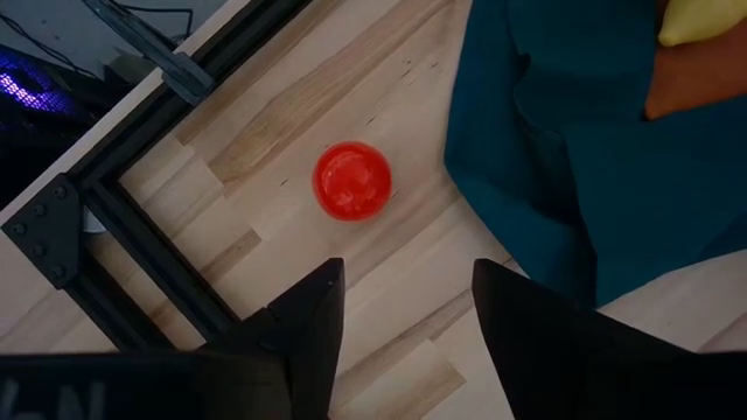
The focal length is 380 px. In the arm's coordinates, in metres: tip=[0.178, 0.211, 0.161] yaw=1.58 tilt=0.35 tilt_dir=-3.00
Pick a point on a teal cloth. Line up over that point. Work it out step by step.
Teal cloth: at (560, 152)
Where the gripper would land: (402, 239)
Error right in the picture ~ 0.108 m
Error up in the picture ~ 0.062 m
Picture right, in the arm's axes = (cos(yaw), sin(yaw)) = (cos(1.58), sin(1.58)) = (-0.009, 1.000)
Picture up, in the arm's axes = (-sin(yaw), cos(yaw)) = (-1.000, -0.009)
Move = error right * picture right + error up * picture up = 0.108 * (-0.009, 1.000) + 0.062 * (-1.000, -0.009) = (-0.063, 0.107) m
Target = tip + move = (0.178, 0.211) + (-0.063, 0.107) = (0.115, 0.318) m
Distance to move = sqrt((-0.063)**2 + 0.107**2) = 0.124 m
Lined up before moving (within 0.02 m)? 0.124 >= 0.02, so no
